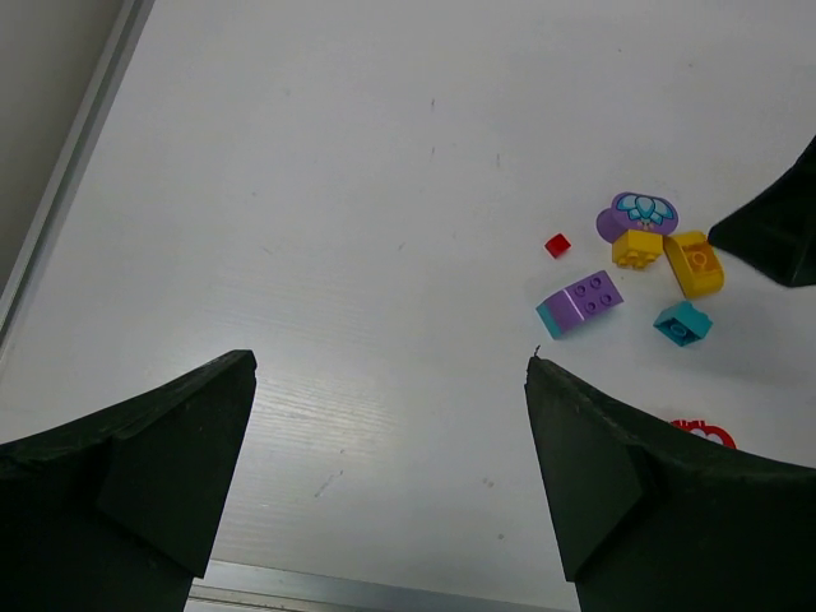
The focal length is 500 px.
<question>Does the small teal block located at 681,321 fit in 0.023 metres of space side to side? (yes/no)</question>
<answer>No</answer>
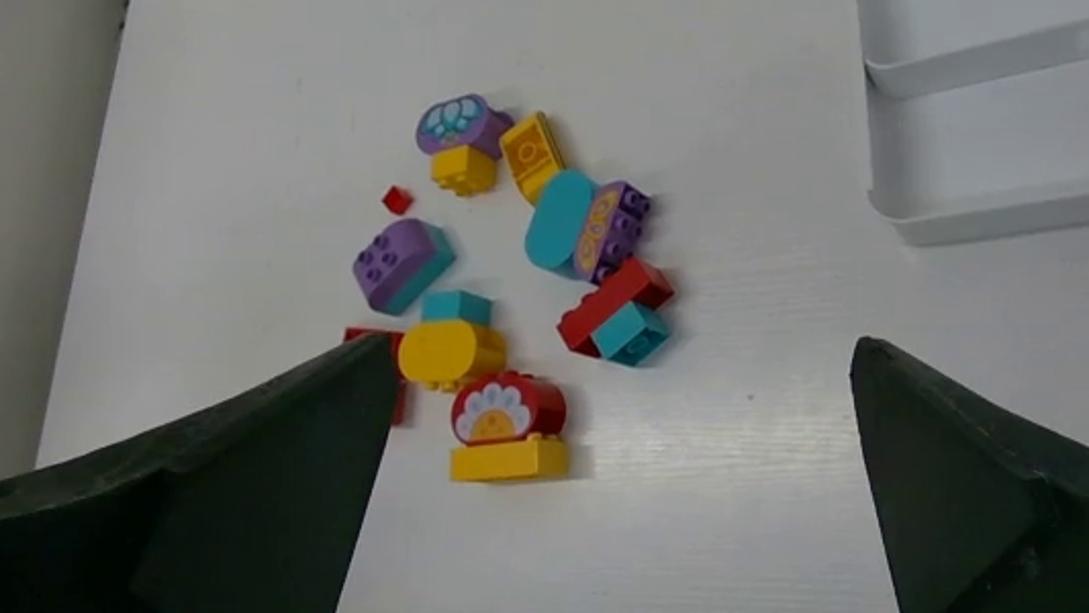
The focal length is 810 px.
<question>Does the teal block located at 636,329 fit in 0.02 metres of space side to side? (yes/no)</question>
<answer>No</answer>
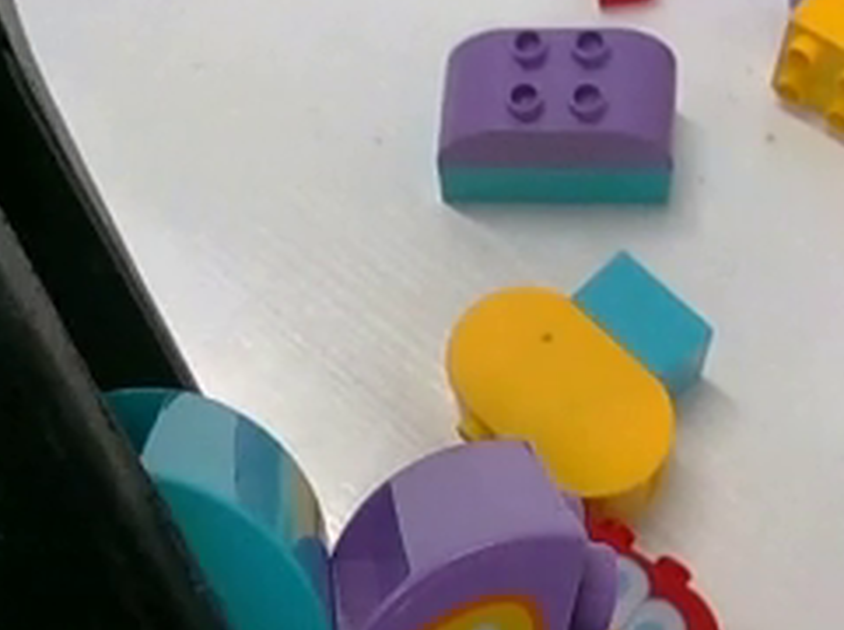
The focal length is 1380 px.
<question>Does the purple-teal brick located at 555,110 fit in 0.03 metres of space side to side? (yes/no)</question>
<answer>No</answer>
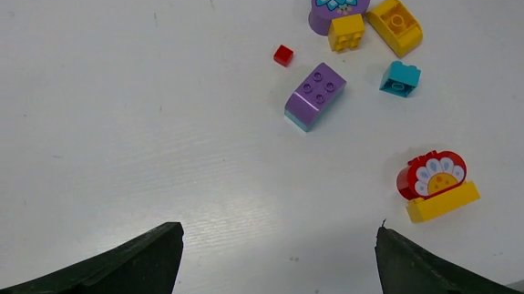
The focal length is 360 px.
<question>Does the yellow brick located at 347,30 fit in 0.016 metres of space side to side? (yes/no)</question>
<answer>No</answer>
